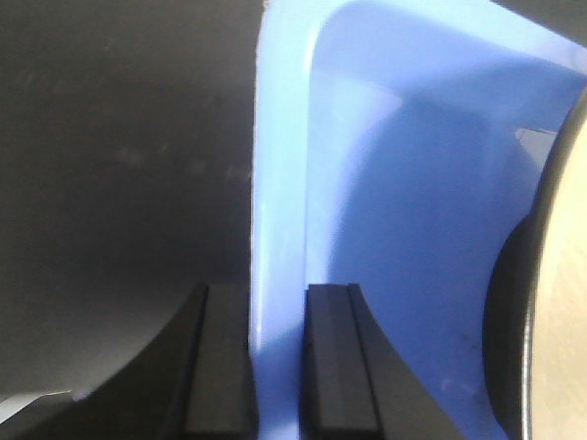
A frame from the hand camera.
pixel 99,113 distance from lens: 34.0 centimeters
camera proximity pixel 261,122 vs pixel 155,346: pixel 155,346
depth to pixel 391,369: 8.3 centimeters
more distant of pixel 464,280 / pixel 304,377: pixel 464,280
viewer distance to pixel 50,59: 29.6 centimeters
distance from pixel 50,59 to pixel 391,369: 29.8 centimeters
